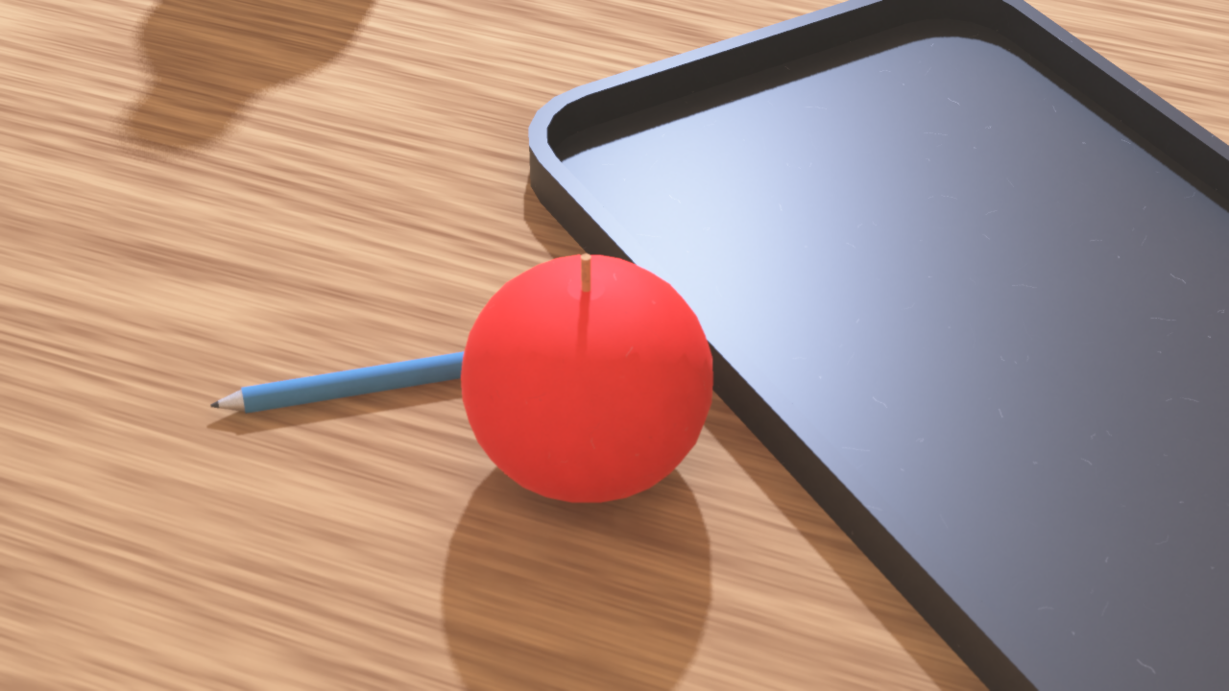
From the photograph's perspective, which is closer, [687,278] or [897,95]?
[687,278]

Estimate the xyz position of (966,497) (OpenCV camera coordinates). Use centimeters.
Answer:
(9.3, 4.0, 52.4)

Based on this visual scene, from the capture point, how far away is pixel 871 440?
0.541 metres

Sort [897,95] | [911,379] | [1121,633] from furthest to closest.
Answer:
[897,95] > [911,379] > [1121,633]

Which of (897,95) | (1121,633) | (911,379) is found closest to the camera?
(1121,633)

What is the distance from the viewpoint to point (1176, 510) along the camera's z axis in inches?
20.50

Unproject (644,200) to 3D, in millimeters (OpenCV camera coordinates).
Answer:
(10, -46, 624)

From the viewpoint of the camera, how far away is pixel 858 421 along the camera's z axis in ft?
1.793

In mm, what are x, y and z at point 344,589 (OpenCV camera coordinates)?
(-69, 62, 504)

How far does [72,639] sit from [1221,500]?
11.72 inches

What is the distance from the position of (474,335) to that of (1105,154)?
24.3cm

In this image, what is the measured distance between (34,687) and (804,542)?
19.6cm

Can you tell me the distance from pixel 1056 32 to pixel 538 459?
11.05 inches

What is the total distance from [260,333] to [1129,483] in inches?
9.81

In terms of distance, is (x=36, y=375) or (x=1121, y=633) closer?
(x=1121, y=633)

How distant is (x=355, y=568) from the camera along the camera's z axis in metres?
0.509

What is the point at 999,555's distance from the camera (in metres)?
0.508

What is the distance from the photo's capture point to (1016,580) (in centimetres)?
50.2

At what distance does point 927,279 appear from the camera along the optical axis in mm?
594

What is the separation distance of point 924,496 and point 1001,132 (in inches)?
6.86

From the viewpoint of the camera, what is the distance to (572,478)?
497mm

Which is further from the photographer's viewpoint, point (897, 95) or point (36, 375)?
point (897, 95)

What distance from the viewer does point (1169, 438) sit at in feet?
1.776
